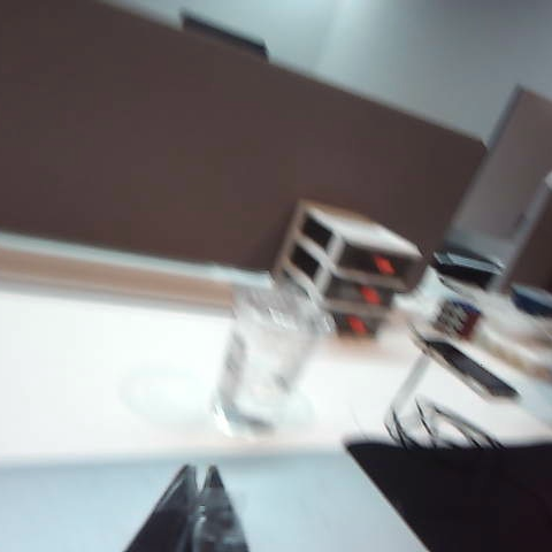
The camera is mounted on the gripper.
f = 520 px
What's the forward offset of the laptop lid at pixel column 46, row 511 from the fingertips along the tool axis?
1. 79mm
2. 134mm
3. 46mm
2
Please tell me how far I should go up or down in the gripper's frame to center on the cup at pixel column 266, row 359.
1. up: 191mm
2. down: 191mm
2
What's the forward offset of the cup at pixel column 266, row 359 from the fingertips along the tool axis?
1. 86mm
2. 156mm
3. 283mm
3
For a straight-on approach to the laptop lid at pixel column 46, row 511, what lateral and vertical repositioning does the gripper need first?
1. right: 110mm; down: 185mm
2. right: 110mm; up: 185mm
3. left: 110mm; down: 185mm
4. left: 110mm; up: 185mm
3
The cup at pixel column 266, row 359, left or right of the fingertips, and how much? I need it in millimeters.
right: 19mm
